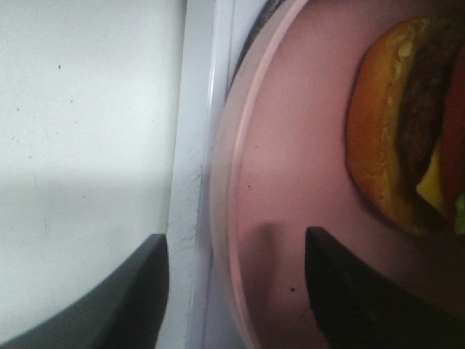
I want to know how far the pink plate at [281, 181] is from the camera. Reply in plain English.
=> 15.9 cm.
Estimate how far the pink plate at [281, 181] sits to the left or right of the gripper tips. Reply in plain English.
=> Probably 2.2 cm right.
In the end effector frame, what up/down move lines me up with the pink plate at [281, 181]? Reply in plain English.
=> Target offset 0.8 cm up.
